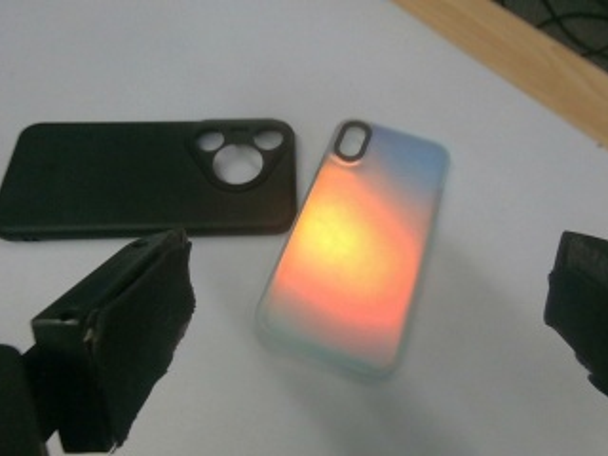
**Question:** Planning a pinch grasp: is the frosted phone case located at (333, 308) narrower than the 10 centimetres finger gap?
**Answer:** yes

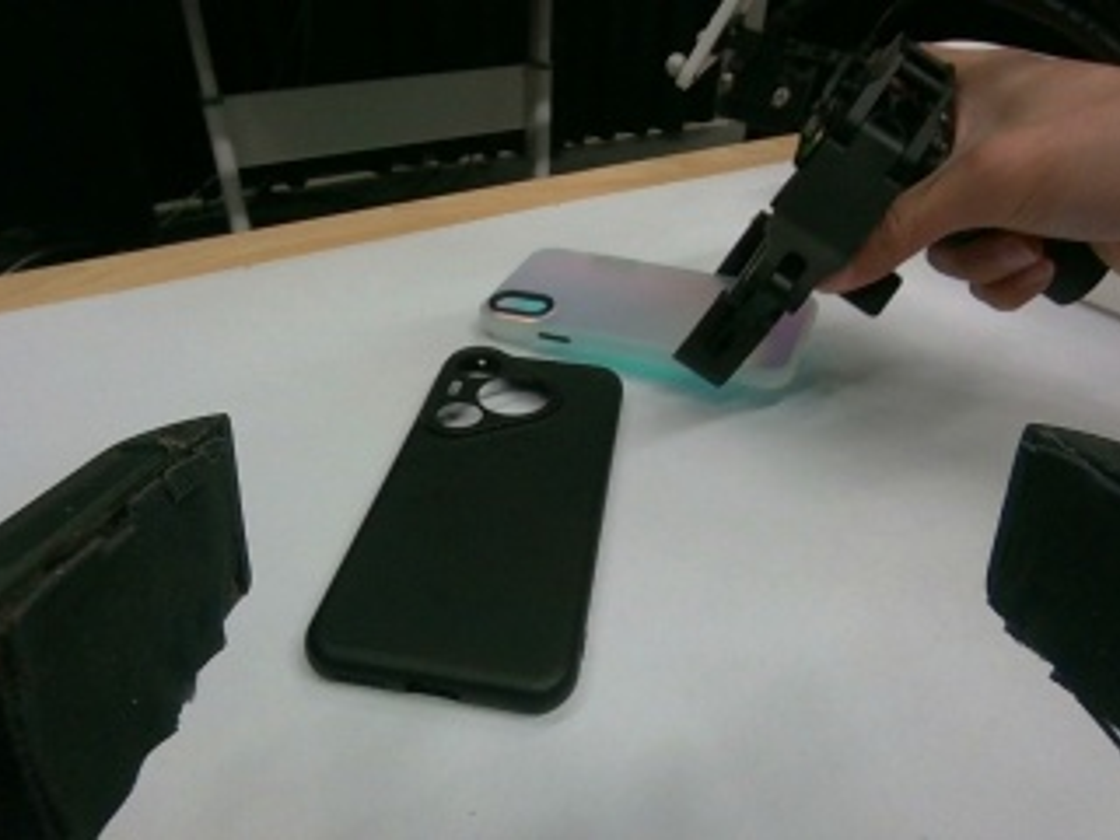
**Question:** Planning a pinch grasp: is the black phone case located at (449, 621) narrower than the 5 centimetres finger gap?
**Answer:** no

